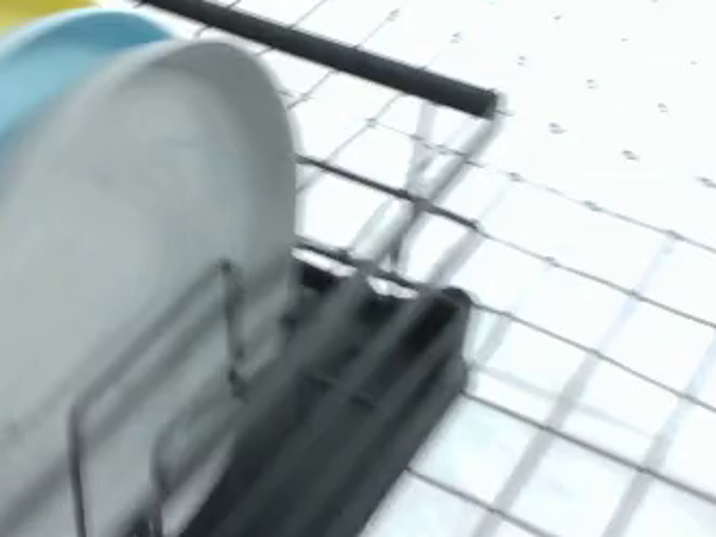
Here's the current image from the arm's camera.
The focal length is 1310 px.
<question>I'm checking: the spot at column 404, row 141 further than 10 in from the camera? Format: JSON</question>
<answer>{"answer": true}</answer>
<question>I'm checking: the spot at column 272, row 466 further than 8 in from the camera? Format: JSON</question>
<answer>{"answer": true}</answer>
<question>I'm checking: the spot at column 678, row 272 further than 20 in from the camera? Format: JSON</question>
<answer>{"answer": true}</answer>
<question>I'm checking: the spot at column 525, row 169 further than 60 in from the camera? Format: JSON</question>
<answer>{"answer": false}</answer>
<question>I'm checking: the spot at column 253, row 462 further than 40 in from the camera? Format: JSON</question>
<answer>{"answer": false}</answer>
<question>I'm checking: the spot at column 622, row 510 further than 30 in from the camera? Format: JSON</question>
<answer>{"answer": false}</answer>
